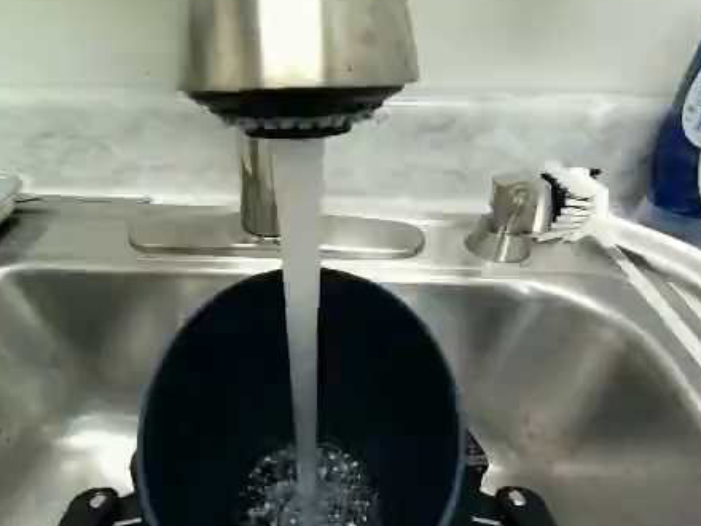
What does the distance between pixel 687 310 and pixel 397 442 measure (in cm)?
28.3

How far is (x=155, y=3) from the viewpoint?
0.33 m

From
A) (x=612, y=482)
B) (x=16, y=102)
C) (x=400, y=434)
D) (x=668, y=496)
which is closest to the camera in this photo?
(x=400, y=434)

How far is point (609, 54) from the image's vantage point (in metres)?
0.38

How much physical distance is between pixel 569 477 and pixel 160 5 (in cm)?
52.5

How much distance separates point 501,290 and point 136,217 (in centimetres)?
33.5

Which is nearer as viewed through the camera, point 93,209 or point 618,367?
point 618,367

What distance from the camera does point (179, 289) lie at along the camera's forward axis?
30.1cm

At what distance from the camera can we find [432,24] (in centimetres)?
36.3

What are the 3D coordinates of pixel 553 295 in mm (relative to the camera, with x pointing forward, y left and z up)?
(312, -155, -27)

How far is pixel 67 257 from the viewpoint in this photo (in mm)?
304

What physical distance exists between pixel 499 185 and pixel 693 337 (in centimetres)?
16.9

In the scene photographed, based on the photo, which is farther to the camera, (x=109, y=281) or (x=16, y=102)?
(x=16, y=102)

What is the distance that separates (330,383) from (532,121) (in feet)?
1.11

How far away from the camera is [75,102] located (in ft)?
1.16

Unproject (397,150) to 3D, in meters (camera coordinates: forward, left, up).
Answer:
(0.389, -0.042, 0.104)

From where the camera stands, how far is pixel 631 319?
11.45 inches

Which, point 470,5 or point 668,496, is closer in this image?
point 668,496

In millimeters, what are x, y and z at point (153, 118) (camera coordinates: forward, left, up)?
(363, 186, 135)

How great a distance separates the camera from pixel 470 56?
378mm

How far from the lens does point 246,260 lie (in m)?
0.31

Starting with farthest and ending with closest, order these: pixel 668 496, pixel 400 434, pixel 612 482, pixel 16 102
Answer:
1. pixel 16 102
2. pixel 612 482
3. pixel 668 496
4. pixel 400 434

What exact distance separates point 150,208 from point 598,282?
406mm
